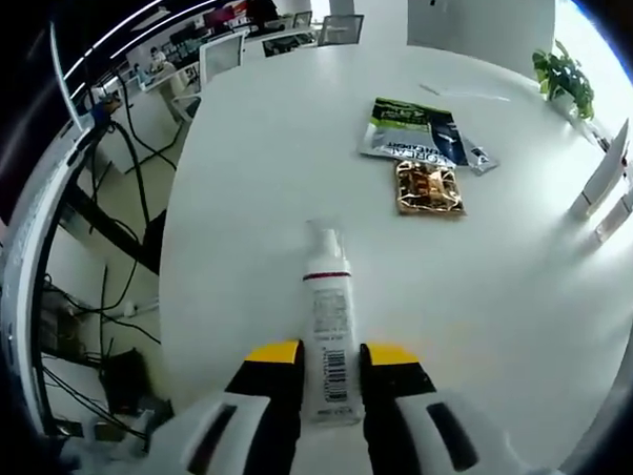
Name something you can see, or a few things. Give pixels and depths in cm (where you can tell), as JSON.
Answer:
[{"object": "round white table", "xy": [528, 306]}, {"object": "white tube", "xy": [329, 337], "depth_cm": 10.1}, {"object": "golden snack pack", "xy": [428, 188], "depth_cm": 17.6}, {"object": "green packet", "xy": [410, 131], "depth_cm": 22.3}]

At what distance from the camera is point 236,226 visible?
0.602ft

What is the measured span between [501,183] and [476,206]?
2.52 inches

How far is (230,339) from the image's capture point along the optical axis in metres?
0.133

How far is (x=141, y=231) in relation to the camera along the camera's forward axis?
1.282 m

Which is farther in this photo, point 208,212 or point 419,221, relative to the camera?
point 208,212

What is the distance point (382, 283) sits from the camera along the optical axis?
142mm

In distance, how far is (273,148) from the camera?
237 millimetres

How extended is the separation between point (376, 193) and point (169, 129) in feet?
8.179

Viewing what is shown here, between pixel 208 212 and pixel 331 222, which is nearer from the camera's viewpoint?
pixel 331 222

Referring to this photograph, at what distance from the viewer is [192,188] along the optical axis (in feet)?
0.731

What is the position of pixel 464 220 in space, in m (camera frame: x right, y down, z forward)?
(0.125, -0.016, 0.158)

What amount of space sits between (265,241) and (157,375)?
52.24 inches

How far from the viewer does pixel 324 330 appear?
10.4 centimetres

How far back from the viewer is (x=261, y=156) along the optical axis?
23.3cm

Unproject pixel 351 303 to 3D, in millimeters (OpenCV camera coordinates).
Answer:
(19, 35, 113)

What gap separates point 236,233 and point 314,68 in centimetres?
46.4

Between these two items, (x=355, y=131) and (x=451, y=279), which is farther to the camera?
(x=355, y=131)
